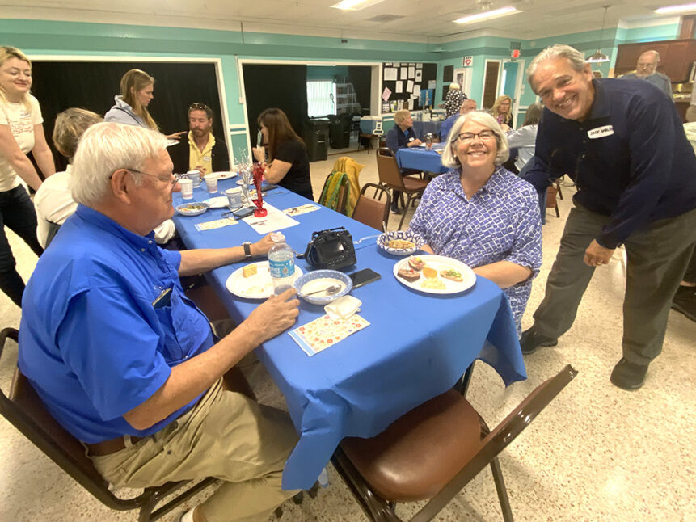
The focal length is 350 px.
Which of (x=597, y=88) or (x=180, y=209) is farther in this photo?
(x=180, y=209)

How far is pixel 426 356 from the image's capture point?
3.38ft

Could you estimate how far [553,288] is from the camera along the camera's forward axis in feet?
6.60

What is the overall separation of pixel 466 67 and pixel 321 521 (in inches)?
403

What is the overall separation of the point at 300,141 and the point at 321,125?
5979mm

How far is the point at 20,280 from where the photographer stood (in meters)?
2.06

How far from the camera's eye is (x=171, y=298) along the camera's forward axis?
3.24ft

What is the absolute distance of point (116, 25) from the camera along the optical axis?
5.13 meters

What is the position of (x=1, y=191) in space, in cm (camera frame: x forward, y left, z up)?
(193, 203, 41)

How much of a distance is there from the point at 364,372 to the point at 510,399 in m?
1.28

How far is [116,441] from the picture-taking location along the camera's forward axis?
89 centimetres

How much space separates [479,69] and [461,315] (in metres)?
9.77

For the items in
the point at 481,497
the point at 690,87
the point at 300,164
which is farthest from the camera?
the point at 690,87

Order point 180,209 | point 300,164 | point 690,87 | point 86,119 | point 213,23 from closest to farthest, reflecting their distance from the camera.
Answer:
point 86,119
point 180,209
point 300,164
point 213,23
point 690,87

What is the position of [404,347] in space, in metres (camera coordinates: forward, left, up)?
(0.96, -0.15, -0.23)

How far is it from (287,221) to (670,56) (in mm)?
10127

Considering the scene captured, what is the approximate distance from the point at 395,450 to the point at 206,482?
60 centimetres

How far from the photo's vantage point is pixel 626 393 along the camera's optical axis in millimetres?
1870

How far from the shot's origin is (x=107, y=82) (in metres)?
5.51

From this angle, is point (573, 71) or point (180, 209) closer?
point (573, 71)

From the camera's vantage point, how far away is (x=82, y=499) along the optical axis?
1327 millimetres

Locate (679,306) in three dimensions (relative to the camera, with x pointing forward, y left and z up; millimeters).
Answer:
(2548, -2210, -306)
